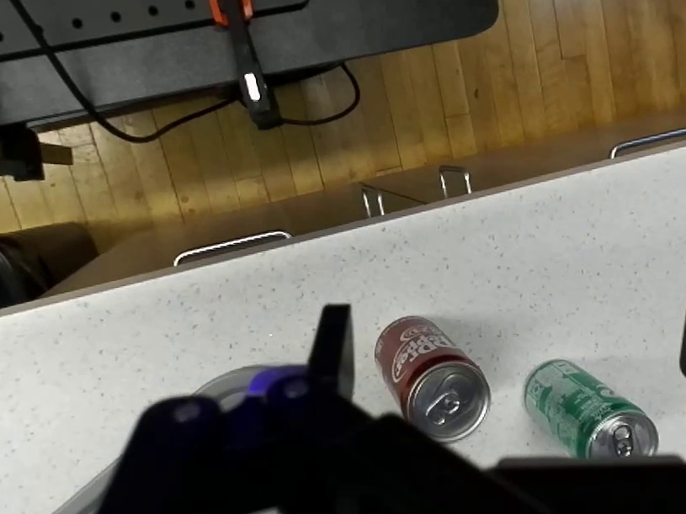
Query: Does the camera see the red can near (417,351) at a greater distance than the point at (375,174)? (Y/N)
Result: N
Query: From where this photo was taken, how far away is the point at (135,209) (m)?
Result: 1.272
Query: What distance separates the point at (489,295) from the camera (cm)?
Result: 47.7
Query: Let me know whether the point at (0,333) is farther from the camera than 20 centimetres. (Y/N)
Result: Y
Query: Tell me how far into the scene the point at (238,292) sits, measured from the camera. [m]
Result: 0.449
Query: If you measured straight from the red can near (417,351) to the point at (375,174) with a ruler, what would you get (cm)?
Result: 95.7
